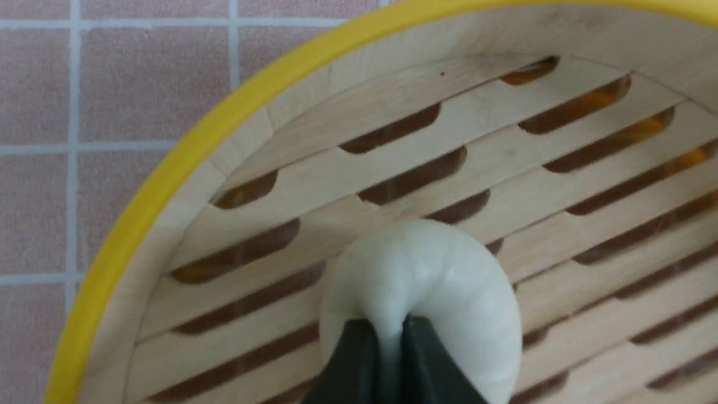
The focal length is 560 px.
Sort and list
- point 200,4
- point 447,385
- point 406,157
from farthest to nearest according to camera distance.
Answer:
point 200,4 > point 406,157 > point 447,385

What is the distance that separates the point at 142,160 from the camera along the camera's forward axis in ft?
0.554

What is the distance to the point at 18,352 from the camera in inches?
6.33

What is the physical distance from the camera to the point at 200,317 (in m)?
0.140

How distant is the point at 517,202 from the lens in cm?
15.1

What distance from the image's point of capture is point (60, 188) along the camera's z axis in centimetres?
16.6

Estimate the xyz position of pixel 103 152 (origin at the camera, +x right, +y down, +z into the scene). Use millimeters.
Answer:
(-76, -14, 168)

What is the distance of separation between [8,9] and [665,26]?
18.2cm

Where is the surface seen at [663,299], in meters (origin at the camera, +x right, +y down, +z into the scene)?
(0.084, 0.027, 0.154)

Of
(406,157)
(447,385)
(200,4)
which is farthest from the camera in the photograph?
(200,4)

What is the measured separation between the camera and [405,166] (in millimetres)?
148

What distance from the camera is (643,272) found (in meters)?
0.154

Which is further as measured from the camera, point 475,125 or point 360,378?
point 475,125

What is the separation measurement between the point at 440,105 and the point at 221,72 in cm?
6.9

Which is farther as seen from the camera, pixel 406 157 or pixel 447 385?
pixel 406 157

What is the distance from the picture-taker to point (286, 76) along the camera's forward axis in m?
0.124

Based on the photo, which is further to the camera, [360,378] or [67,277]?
[67,277]

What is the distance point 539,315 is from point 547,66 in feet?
0.224

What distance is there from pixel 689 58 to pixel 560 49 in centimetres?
3.2

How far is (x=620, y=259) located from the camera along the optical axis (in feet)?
0.505

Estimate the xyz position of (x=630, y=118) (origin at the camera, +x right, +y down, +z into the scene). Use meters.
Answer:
(0.076, -0.023, 0.157)

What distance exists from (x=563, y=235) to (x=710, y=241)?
44 millimetres

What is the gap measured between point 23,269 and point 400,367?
120 millimetres
